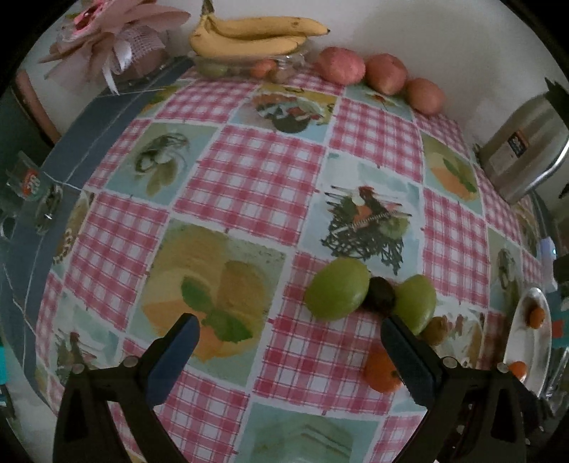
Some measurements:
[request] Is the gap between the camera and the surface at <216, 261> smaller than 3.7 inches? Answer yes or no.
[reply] No
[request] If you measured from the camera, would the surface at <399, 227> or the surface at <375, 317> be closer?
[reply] The surface at <375, 317>
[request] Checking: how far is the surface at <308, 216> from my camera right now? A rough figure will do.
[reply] 8 inches
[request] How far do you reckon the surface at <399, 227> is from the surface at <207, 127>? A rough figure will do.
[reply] 10 inches
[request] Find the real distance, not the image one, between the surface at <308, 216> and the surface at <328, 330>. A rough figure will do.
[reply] 4 inches
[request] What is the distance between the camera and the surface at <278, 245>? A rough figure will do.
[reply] 7 inches
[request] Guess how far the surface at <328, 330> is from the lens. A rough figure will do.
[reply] 7 inches
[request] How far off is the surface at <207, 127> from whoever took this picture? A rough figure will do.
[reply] 9 inches
